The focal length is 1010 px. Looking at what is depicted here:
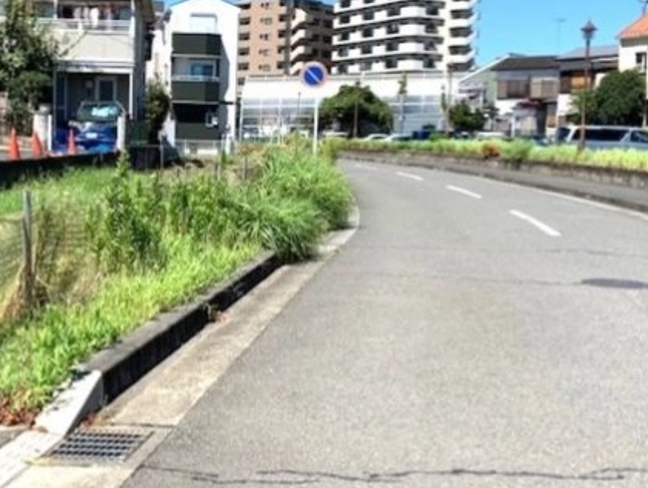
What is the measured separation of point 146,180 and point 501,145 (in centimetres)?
3005

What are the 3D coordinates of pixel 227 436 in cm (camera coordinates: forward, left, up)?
(559, 54, -107)

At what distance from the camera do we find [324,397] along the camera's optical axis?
6418 mm

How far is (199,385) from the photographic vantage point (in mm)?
6763

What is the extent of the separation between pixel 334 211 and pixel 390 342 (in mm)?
9264

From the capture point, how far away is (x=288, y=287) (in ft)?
37.0

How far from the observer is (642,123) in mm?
59962

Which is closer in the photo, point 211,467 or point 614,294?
point 211,467

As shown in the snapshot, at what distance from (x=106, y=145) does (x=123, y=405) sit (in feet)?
86.9

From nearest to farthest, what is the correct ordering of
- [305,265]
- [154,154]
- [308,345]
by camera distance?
1. [308,345]
2. [305,265]
3. [154,154]

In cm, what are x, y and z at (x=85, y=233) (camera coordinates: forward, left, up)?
(922, 221, 10)

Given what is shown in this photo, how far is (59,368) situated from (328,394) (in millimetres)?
1715

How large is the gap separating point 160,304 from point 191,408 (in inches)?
88.2

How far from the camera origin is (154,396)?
21.4ft

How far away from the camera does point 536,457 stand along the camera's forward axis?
529 cm

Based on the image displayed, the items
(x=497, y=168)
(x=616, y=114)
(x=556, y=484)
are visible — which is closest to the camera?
(x=556, y=484)

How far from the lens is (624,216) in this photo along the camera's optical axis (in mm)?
20920

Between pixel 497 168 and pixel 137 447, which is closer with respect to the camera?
pixel 137 447

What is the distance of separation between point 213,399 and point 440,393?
147 cm

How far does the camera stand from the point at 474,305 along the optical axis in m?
9.90

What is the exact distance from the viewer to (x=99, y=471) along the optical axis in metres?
4.97

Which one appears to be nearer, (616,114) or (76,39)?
(76,39)

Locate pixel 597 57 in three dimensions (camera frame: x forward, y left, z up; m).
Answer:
(71.61, -19.02, 12.96)
